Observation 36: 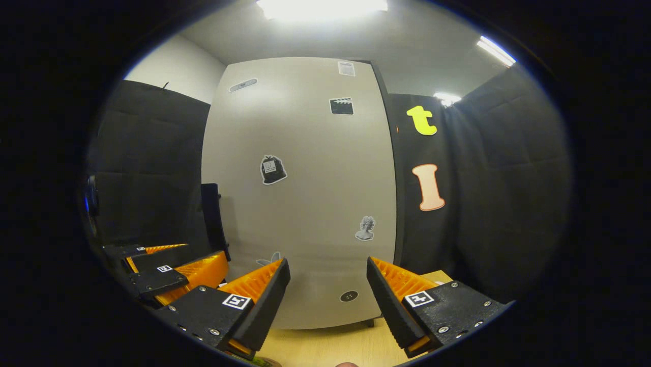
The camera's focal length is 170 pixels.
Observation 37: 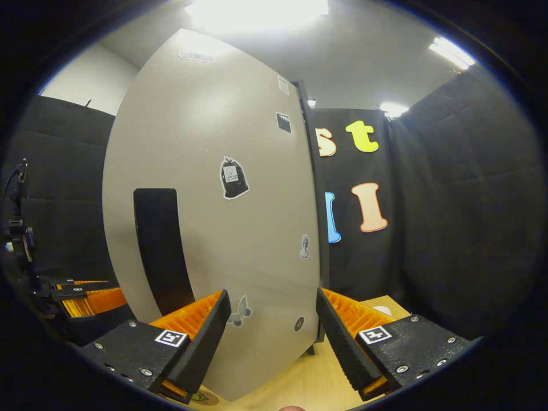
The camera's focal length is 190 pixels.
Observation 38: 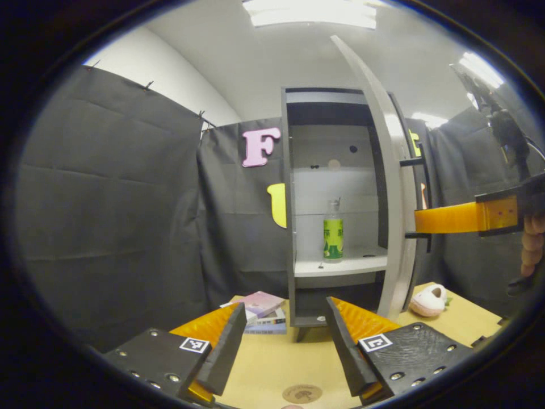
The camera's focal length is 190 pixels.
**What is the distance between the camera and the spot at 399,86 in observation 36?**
1.048 meters

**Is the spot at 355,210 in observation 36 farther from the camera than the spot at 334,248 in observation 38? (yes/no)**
no

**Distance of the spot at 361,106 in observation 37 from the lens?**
1.144 meters

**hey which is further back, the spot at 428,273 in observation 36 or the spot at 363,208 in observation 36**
the spot at 428,273 in observation 36

